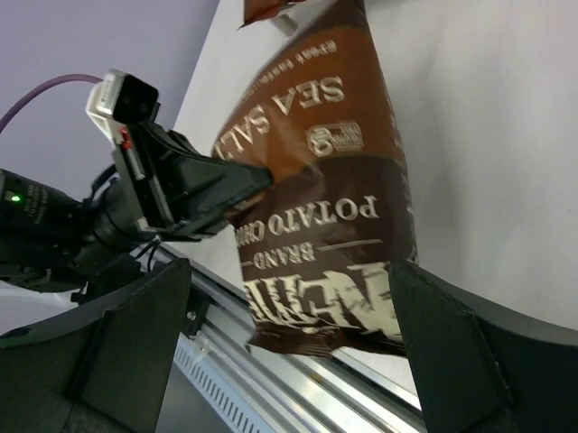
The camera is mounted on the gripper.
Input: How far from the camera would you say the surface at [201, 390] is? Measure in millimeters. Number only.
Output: 473
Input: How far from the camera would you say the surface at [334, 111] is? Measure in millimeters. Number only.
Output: 224
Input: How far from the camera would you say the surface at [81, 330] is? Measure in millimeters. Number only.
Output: 75
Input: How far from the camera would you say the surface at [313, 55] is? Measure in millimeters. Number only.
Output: 237
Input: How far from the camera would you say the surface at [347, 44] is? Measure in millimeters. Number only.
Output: 234
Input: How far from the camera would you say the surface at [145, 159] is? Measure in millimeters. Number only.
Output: 273
